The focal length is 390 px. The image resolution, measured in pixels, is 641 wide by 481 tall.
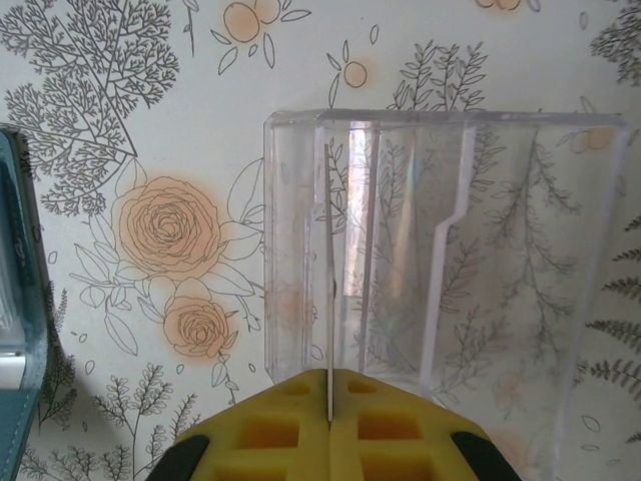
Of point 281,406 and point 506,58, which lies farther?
point 506,58

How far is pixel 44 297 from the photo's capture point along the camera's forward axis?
5.98 inches

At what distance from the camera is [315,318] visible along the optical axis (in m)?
0.16

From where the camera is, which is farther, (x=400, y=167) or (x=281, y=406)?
(x=400, y=167)

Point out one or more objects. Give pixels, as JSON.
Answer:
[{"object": "thin pale credit card", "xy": [331, 346]}, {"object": "clear plastic box", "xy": [521, 252]}]

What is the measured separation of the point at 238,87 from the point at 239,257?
0.203ft

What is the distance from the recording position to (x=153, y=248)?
149 mm

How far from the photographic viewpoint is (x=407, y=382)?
0.17 m

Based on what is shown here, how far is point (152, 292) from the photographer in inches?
6.04

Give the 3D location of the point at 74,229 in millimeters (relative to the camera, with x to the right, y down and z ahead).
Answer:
(-94, -4, 146)

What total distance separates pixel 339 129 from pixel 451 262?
6.8cm

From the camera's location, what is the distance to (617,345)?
0.17 metres

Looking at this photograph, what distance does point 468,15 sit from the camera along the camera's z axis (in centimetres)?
13.4

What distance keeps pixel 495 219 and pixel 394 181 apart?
43 millimetres

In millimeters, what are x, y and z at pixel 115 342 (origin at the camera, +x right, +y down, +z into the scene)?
(-85, 42, 158)

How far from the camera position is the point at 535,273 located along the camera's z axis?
0.16 metres

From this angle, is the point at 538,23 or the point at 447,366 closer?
the point at 538,23

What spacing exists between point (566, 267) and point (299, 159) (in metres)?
0.12
